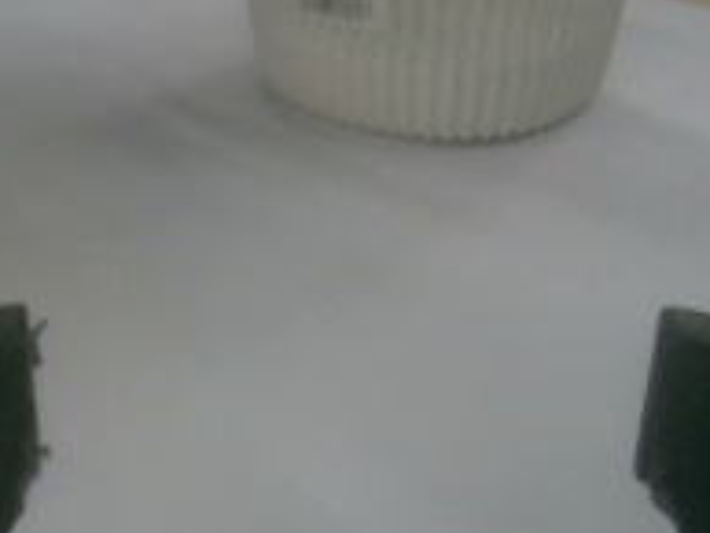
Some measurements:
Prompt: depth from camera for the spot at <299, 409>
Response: roughly 0.209 m

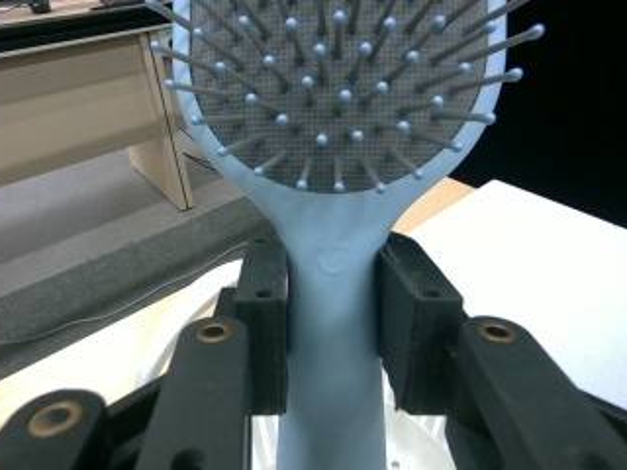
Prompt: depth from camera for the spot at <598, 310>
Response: roughly 0.344 m

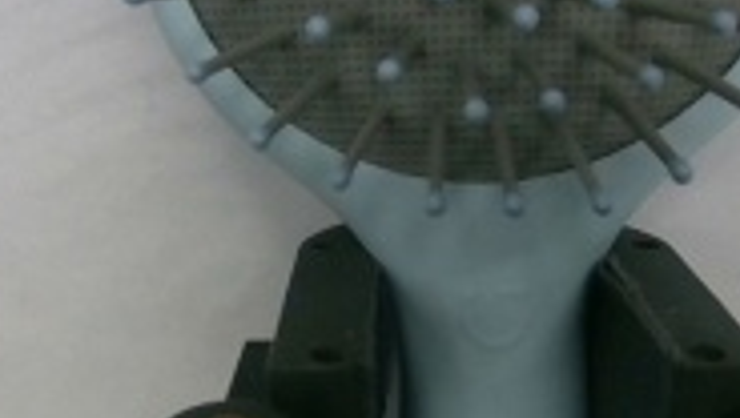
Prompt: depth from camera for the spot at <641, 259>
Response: roughly 0.088 m

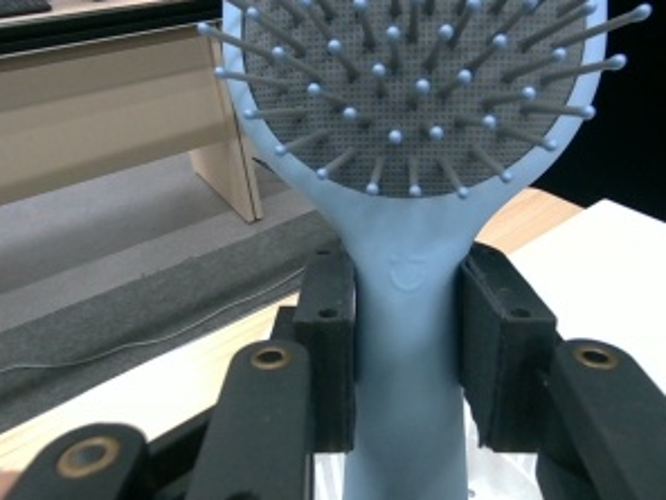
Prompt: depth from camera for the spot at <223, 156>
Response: roughly 1.801 m

